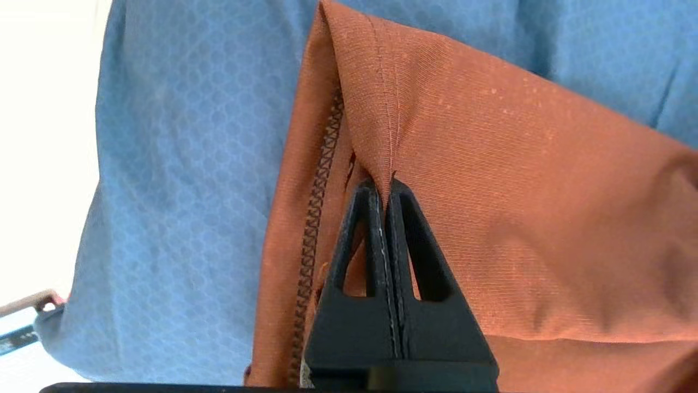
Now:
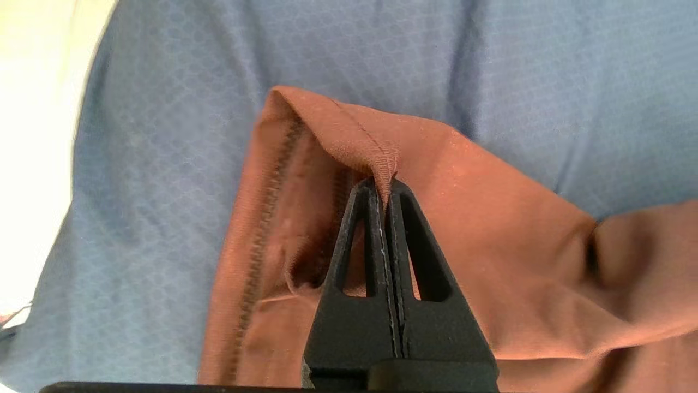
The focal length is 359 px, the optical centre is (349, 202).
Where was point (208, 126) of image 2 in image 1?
[238, 67]
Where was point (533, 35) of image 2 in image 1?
out of view
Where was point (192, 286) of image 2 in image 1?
[234, 251]
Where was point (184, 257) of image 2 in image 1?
[223, 220]
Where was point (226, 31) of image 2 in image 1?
out of view
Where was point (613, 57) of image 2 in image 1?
out of view
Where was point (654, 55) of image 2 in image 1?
out of view
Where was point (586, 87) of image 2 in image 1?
out of view
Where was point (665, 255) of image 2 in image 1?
out of view
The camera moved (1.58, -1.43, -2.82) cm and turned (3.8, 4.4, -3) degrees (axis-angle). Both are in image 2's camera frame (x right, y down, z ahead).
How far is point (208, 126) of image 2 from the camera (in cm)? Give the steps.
In image 1: (238, 67)
Lens distortion: small
Corrected for the turn = (238, 67) rotated by (-3.8, -4.4, 3) degrees = (217, 84)
Shift in y = 84 − 126 = -42 px
Pixels from centre = 84 − 202 = -118 px
Depth = (focal length × move down − pixels from centre × move ahead) ÷ shift = (359 × (-1.43) − (-118) × (-2.82)) ÷ (-42) = (-513.37 − 332.76) ÷ (-42) = -846.13 ÷ (-42) = 20.1 cm
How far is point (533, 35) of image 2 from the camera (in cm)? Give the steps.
In image 1: out of view, so can't triangulate
Depth ≈ 23.3 cm
